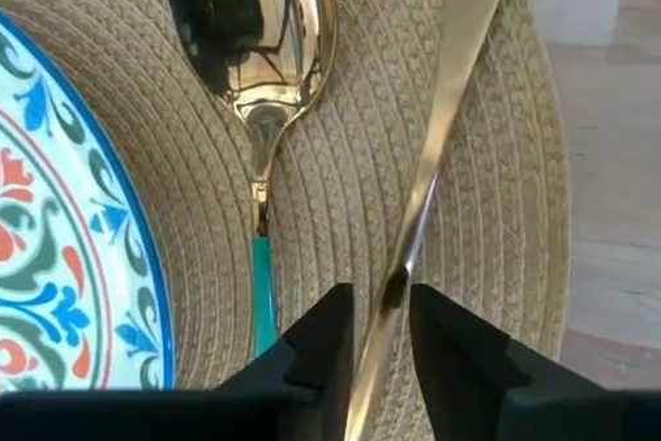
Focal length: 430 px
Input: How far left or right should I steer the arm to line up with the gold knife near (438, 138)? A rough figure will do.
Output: Right by 1 cm
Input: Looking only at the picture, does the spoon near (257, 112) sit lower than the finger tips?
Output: No
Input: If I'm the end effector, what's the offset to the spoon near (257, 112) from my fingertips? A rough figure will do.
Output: Left by 3 cm, up by 5 cm, forward by 1 cm
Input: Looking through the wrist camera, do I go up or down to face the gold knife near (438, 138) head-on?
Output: Up
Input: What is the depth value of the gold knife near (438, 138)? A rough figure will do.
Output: 10 cm
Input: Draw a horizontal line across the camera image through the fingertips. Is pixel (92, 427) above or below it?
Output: Below
